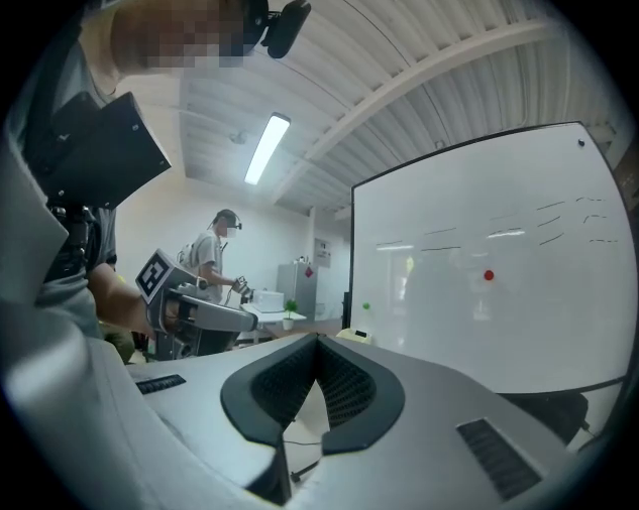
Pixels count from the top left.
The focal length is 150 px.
distance camera the spot at (347,210)
a: 8.14 m
b: 4.04 m
=> b
distance camera the spot at (392,199)
a: 1.28 m
b: 0.72 m
=> b
distance camera the spot at (315,229)
a: 1.83 m
b: 3.97 m
c: 0.85 m
=> b
distance camera the spot at (182,241)
a: 1.20 m
b: 2.31 m
=> b
distance camera the spot at (359,255)
a: 1.67 m
b: 0.39 m
c: 0.19 m
d: 0.81 m
=> d
distance camera the spot at (345,279)
a: 6.81 m
b: 10.37 m
c: 15.80 m
d: 4.47 m
=> d
